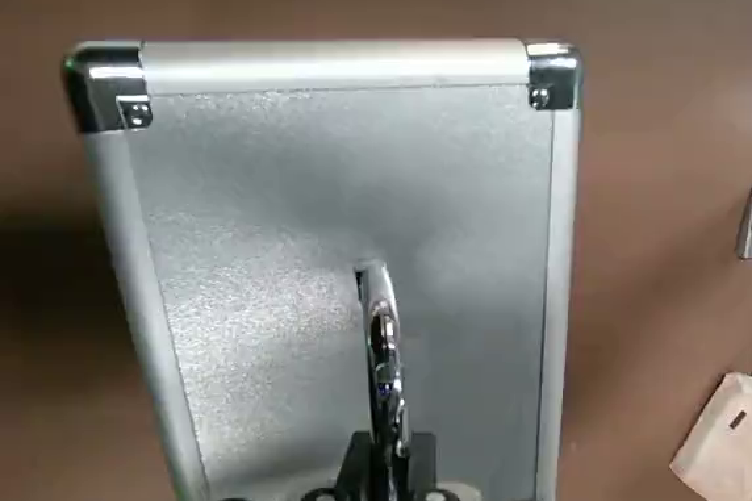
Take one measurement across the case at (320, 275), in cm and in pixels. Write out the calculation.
Real size: about 14.8 cm
Edge pixels: (119, 277), (568, 273)
Size in the image = sqrt((568 - 119)^2 + (277 - 273)^2) = 449 px
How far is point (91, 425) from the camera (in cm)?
32.6
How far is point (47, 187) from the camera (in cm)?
27.5
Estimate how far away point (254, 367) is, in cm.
17.0
